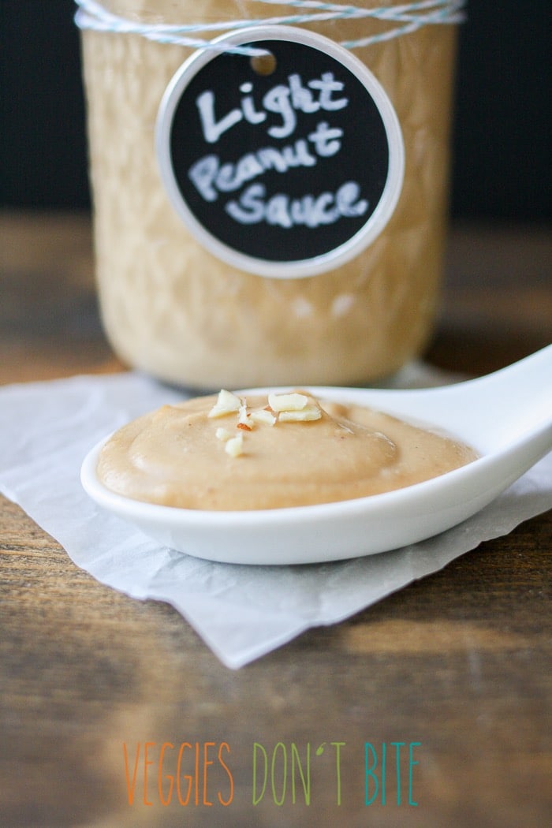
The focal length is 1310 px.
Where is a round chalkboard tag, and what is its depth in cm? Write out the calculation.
Location: (280, 152)
Endpoints: (200, 50), (359, 251)
Apparent size = √((359 − 200)² + (251 − 50)²) = 256 px
Actual size ≈ 4.5 cm
Depth = focal length × actual size / apparent size = 1310 × 4.5 / 256 = 23.0 cm
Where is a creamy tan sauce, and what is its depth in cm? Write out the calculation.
Location: (270, 456)
Endpoints: (101, 459), (471, 452)
Apparent size = √((471 − 101)² + (459 − 452)²) = 370 px
Actual size ≈ 5.3 cm
Depth = focal length × actual size / apparent size = 1310 × 5.3 / 370 = 18.8 cm
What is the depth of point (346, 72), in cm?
21.9
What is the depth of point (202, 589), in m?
0.18
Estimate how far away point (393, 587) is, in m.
0.18
